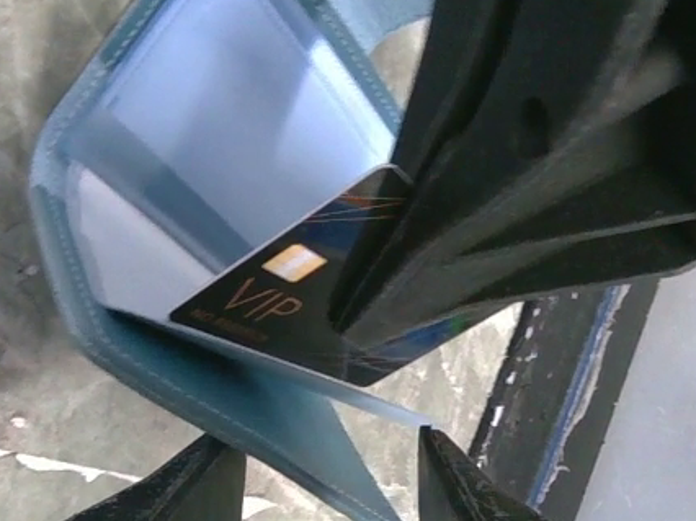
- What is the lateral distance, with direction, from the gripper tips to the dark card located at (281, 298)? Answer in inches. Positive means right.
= -0.4
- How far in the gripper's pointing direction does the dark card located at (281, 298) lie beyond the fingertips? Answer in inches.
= 0.8
